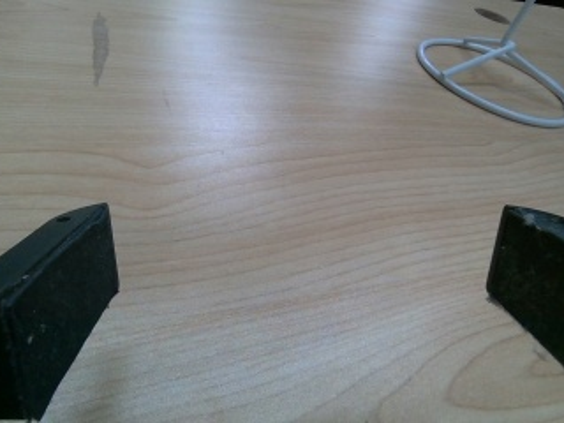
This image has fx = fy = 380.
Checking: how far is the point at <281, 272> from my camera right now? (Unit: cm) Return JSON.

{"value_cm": 15.0}

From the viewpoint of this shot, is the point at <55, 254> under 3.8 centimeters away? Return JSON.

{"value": false}

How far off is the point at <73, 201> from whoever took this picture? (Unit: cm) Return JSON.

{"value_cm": 14.8}

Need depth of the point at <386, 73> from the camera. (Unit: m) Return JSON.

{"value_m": 0.298}

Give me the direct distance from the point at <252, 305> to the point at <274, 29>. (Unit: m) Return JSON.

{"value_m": 0.246}

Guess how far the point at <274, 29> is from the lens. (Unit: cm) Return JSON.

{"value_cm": 30.6}

